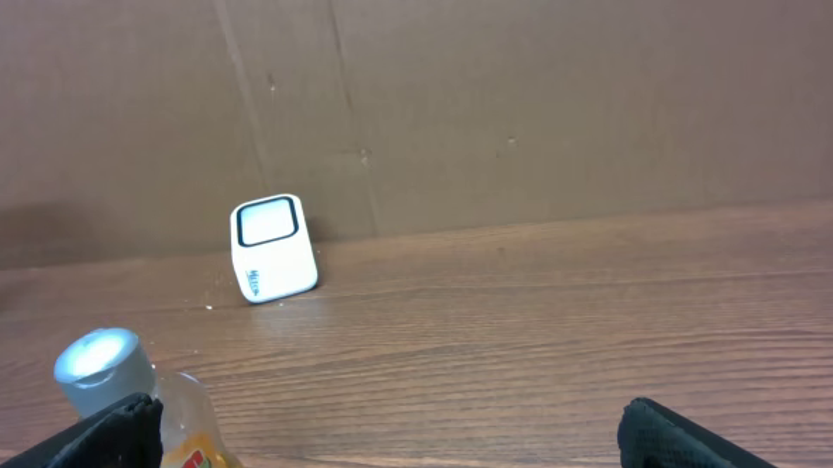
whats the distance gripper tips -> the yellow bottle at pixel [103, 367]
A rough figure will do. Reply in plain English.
Distance from the fingertips to the yellow bottle at pixel [103, 367]: 6 inches.

